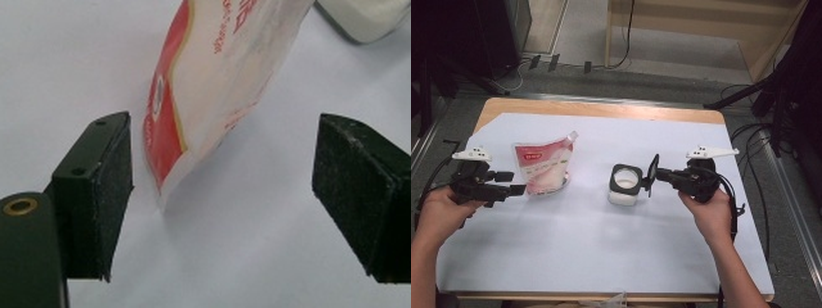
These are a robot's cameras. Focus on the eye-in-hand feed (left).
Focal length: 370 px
Which of the spot at pixel <290, 85> and the spot at pixel <36, 113> is at the greater distance from the camera? spot at pixel <290, 85>
Can you tell me whether the spot at pixel <175, 271> or the spot at pixel <111, 186> is closer to the camera? spot at pixel <111, 186>
Camera distance of the spot at pixel <210, 161>? In centimetres, please. 20.4
In the actual world, the spot at pixel <290, 85> is how far from the spot at pixel <175, 271>? In centimetres, please. 14.5
Which one is farther, camera-wise: the spot at pixel <371, 238> or the spot at pixel <301, 39>? spot at pixel <301, 39>
What is the distance between the spot at pixel <36, 113> and the spot at pixel <210, 161>, measured point to point? In centimetres, please. 9.6
